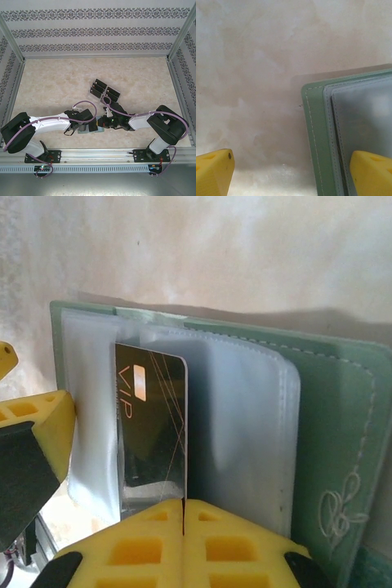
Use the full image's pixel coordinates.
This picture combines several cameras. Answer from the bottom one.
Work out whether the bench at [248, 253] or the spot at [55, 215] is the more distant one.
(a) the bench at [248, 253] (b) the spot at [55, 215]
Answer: b
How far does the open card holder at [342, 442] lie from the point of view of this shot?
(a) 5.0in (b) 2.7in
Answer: b
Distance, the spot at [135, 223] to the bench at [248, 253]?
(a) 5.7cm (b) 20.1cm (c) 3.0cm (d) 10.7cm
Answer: a
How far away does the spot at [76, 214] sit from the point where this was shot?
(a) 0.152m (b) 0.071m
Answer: a
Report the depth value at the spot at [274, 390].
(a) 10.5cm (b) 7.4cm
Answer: b
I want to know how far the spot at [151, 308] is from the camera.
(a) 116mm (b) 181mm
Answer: a
